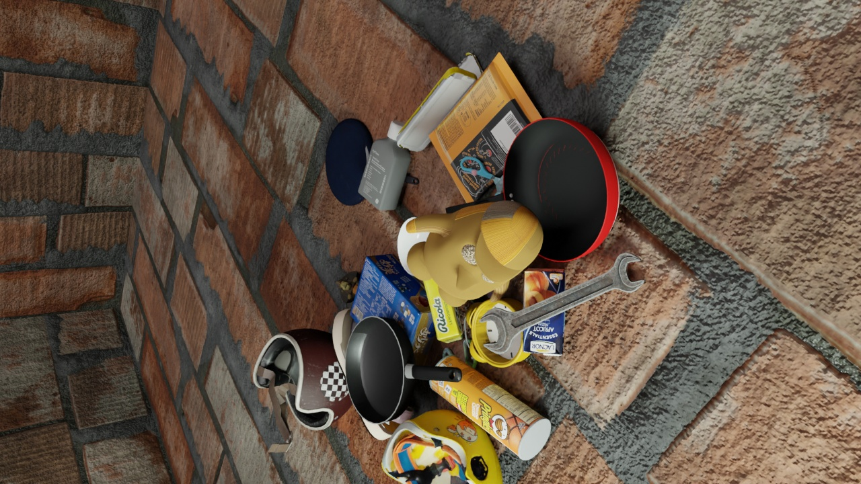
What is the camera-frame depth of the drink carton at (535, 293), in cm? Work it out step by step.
Edges: (544, 268), (544, 355)
Physical size across the line of sight: about 13.3 cm
Size in pixels = 355 - 268 = 87 px
Focal length: about 620 px
Depth = focal length * physical size / size in pixels = 620 * 13.3 / 87 = 94.8 cm
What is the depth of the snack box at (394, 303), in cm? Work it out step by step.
Edges: (366, 257), (424, 362)
Physical size across the line of sight: about 24.5 cm
Size in pixels = sqrt((424 - 366)^2 + (362 - 257)^2) = 120 px
Depth = focal length * physical size / size in pixels = 620 * 24.5 / 120 = 126.6 cm
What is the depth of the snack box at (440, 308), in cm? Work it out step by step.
Edges: (432, 279), (448, 343)
Physical size across the line of sight: about 11.4 cm
Size in pixels = sqrt((448 - 432)^2 + (343 - 279)^2) = 66 px
Depth = focal length * physical size / size in pixels = 620 * 11.4 / 66 = 107.1 cm
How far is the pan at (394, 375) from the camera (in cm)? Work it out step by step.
Edges: (365, 420), (454, 367)
Physical size across the line of sight: about 19.1 cm
Size in pixels = sqrt((454 - 365)^2 + (420 - 367)^2) = 104 px
Depth = focal length * physical size / size in pixels = 620 * 19.1 / 104 = 113.9 cm
